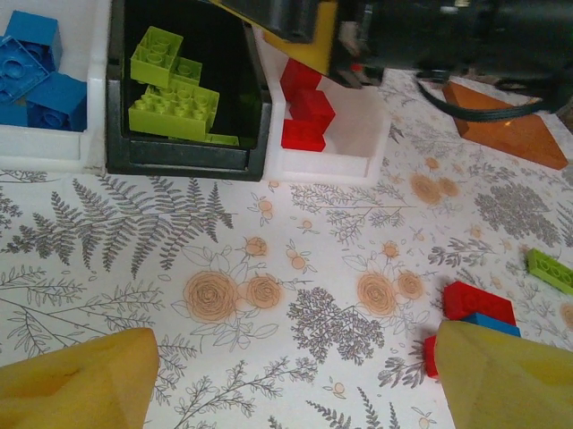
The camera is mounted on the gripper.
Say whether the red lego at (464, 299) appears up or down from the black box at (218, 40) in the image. down
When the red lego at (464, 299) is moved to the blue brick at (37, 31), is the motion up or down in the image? up
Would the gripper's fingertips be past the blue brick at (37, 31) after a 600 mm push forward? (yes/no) yes
